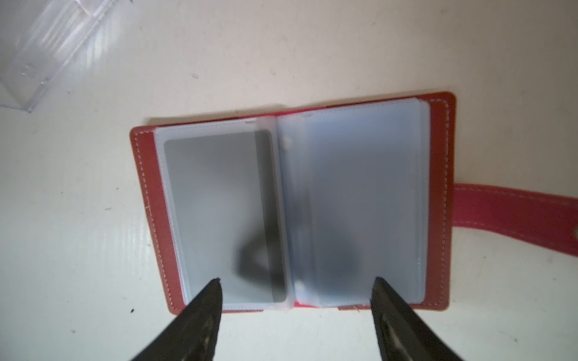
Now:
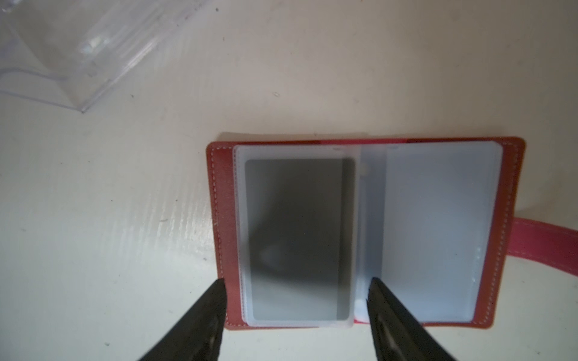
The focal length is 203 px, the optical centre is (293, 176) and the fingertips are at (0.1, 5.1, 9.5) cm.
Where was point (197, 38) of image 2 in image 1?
[117, 31]
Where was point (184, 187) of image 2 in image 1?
[122, 174]
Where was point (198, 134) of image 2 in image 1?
[127, 122]
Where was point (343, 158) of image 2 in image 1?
[256, 130]
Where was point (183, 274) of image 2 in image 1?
[132, 261]
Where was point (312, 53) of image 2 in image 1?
[225, 30]
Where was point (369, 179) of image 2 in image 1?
[292, 152]
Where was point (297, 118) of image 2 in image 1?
[217, 97]
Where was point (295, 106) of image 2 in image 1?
[214, 85]
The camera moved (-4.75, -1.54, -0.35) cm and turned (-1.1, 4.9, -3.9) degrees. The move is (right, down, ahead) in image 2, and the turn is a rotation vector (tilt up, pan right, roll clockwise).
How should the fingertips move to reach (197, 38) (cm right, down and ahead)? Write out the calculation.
Match in image 1: (117, 31)
Lens distortion: small
With the camera's turn undone = (117, 31) rotated by (1.1, -4.9, 3.9) degrees = (93, -1)
Disparity in x = 93 - 197 = -104 px
Pixels from centre = 93 - 293 = -200 px
Depth = (focal length × move right - pixels from centre × move ahead) / disparity = (203 × (-4.75) - (-200) × (-0.35)) / (-104) = (-964.25 - 70) / (-104) = -1034.25 / (-104) = 9.9 cm
Right of the camera ≈ -4.7 cm
Down from the camera ≈ -6.3 cm
Offset = (right, down, depth) - fingertips = (-4.7, -6.3, 9.9) - (0.1, 5.1, 9.5) = (-4.8, -11.4, 0.4) cm
Between the fingers? no
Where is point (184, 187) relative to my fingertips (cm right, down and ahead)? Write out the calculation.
Match in image 1: (122, 174)
Lens distortion: small
With the camera's turn undone = (122, 174) rotated by (1.1, -4.9, 3.9) degrees = (90, 157)
Disparity in x = 90 - 184 = -94 px
Pixels from centre = 90 - 293 = -203 px
Depth = (focal length × move right - pixels from centre × move ahead) / disparity = (203 × (-4.75) - (-203) × (-0.35)) / (-94) = (-964.25 - 71.05) / (-94) = -1035.3 / (-94) = 11.0 cm
Right of the camera = (x - centre x) × depth / focal length = (184 - 293) × 11.0 / 203 = -5.9 cm
Down from the camera = (y - centre y) × depth / focal length = (187 - 176) × 11.0 / 203 = 0.6 cm
Offset = (right, down, depth) - fingertips = (-5.9, 0.6, 11.0) - (0.1, 5.1, 9.5) = (-6.0, -4.5, 1.5) cm
Between the fingers? no
